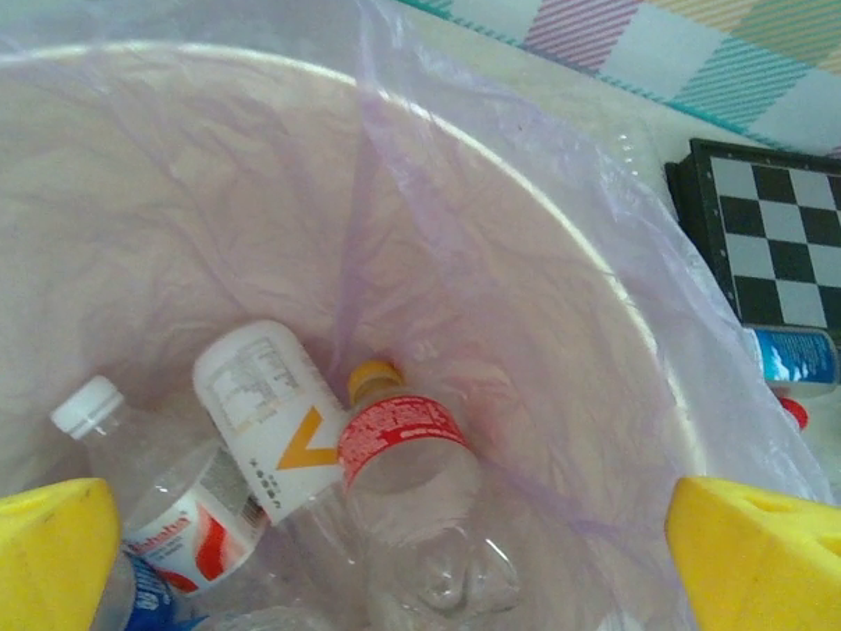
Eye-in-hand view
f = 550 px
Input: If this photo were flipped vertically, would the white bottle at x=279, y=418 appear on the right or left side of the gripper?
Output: Left.
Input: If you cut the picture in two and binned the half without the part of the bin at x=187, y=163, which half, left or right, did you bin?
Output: Right.
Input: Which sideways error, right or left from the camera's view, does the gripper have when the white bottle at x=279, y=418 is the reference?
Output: Right.
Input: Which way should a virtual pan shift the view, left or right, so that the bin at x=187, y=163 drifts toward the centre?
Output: Left.
